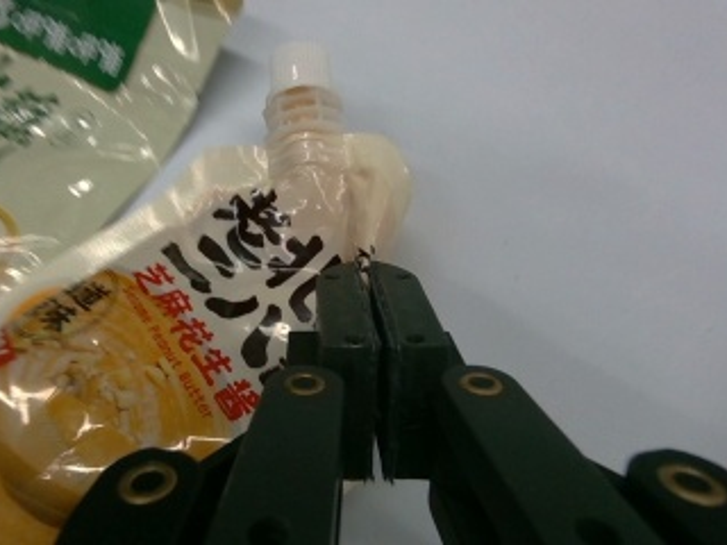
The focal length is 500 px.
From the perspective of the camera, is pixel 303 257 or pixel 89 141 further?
pixel 89 141

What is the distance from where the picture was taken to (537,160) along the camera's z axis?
164 millimetres

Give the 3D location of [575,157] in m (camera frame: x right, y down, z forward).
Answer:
(0.068, -0.037, 0.166)

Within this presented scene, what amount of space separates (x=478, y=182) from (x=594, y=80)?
0.067m

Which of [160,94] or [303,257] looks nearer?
[303,257]

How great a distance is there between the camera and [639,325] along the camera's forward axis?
138mm

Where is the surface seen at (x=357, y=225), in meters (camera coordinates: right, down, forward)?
(-0.002, -0.011, 0.113)

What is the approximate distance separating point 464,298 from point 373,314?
52 mm

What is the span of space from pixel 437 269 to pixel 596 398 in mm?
51

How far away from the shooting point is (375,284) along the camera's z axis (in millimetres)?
95

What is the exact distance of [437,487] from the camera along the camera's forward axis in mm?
77

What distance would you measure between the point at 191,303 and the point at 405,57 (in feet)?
0.435

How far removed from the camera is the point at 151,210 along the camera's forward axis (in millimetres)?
129

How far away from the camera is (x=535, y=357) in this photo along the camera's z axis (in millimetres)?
131

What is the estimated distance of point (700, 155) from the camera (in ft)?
0.556

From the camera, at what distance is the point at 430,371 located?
0.077 meters

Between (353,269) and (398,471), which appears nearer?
(398,471)

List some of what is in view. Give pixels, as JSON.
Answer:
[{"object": "spouted pouch", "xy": [180, 350]}]
